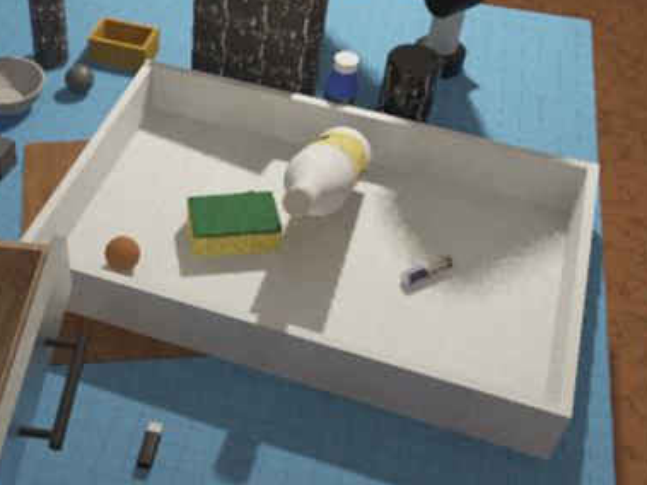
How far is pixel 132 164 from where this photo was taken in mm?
1255

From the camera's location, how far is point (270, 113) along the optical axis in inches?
51.27

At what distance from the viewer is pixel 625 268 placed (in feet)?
7.567

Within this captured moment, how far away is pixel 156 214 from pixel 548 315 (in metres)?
0.483

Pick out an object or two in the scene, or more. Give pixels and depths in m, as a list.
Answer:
- sponge [233, 224]: 1.141 m
- tray [123, 36]: 1.444 m
- can [48, 19]: 1.330 m
- battery [425, 270]: 1.160 m

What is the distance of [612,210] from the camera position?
8.022 feet

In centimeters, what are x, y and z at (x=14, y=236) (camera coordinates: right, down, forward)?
(-38.1, -0.8, 114.3)

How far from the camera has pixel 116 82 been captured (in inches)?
54.62

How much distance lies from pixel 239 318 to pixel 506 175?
45.4 cm

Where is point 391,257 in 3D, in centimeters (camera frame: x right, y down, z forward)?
(8.1, 1.8, 119.3)

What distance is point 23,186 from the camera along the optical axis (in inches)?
47.37

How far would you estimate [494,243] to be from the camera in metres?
1.232

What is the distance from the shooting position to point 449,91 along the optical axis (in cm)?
146.1
